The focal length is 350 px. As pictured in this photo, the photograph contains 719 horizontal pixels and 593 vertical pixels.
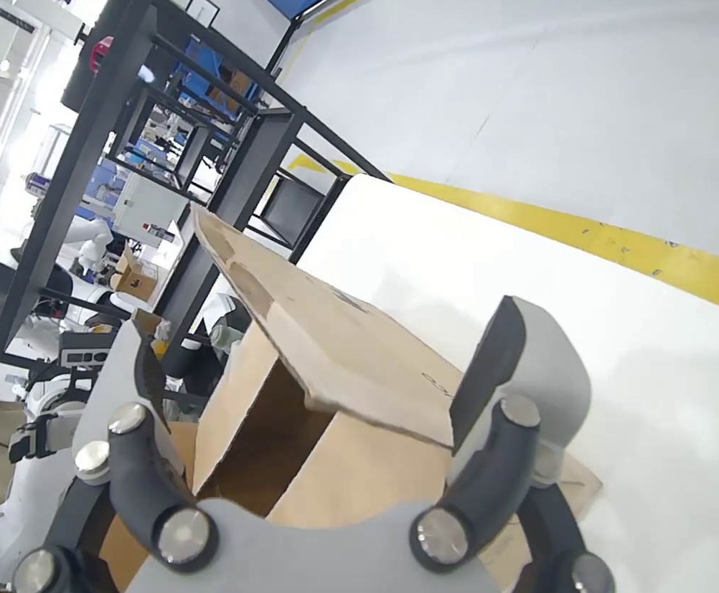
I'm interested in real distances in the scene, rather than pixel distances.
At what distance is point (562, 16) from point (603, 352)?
63.21 inches

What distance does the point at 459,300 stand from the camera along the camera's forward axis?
402 mm

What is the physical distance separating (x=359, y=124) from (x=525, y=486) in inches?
92.14

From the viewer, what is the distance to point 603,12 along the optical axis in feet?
3.777

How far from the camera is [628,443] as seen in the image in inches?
10.12

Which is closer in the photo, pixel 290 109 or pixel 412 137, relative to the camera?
pixel 290 109

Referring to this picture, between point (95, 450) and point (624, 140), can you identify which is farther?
point (624, 140)

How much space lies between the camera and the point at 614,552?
241 millimetres

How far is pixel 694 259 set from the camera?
784mm

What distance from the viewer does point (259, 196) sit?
764 mm

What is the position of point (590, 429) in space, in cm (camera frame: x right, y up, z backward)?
(17.7, -10.4, -27.7)

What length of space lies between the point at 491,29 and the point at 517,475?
203.2 centimetres

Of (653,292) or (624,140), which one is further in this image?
(624,140)

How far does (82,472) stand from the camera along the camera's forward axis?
0.068 meters

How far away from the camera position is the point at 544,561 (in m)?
0.072

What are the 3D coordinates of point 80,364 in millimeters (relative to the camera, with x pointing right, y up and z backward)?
(-354, -90, -409)

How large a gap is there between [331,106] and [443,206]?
2461 millimetres

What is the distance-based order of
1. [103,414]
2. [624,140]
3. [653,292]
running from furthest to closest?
[624,140] > [653,292] > [103,414]

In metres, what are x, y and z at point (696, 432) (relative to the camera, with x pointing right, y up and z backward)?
(0.222, -0.090, -0.232)

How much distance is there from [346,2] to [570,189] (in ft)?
11.671

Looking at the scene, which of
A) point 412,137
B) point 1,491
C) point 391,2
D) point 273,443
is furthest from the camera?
point 391,2

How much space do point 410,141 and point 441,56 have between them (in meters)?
0.531

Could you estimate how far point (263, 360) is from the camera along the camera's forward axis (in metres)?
0.331
